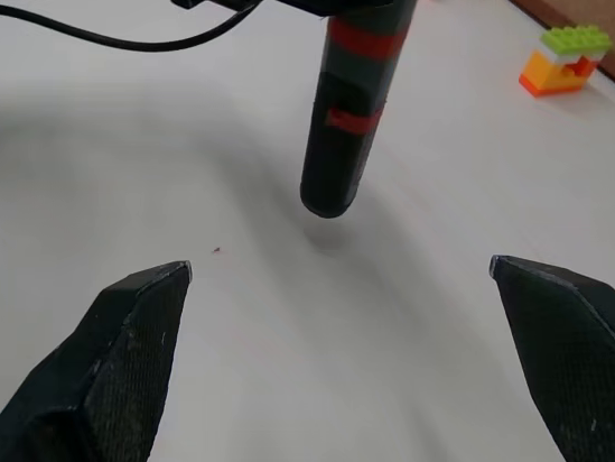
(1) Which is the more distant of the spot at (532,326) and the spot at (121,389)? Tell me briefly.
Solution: It would be the spot at (532,326).
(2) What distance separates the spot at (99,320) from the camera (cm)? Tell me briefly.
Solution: The camera is 6.8 cm from the spot at (99,320).
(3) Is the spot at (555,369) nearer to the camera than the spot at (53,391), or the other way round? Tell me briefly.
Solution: It's the spot at (53,391).
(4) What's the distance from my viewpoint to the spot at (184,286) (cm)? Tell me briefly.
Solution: 10.0 cm from the camera.
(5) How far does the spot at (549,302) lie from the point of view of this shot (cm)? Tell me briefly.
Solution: I'd say 8.1 cm.
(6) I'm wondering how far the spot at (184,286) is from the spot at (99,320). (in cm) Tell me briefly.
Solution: That's roughly 3.2 cm.
